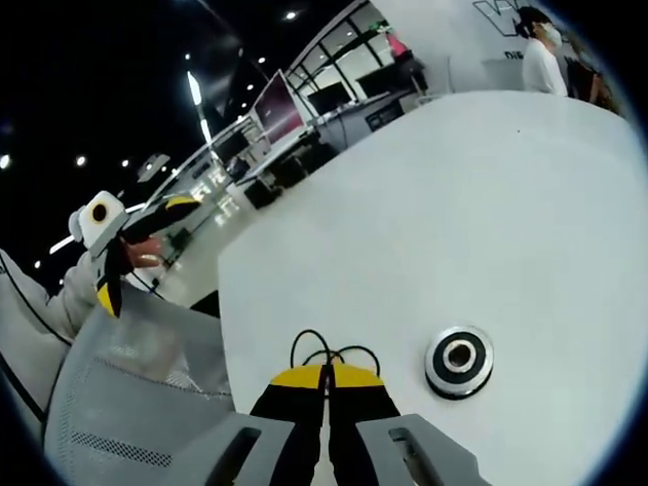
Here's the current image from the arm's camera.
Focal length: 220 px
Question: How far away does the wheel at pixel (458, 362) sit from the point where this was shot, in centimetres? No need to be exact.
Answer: 9 centimetres.

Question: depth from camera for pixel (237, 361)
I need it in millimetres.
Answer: 204 millimetres.

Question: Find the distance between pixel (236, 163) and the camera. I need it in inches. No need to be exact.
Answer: 133 inches.

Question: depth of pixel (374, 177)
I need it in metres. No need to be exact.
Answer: 0.37 metres.

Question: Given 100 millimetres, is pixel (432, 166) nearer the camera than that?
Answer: No.

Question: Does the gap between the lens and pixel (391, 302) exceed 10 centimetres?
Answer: Yes.

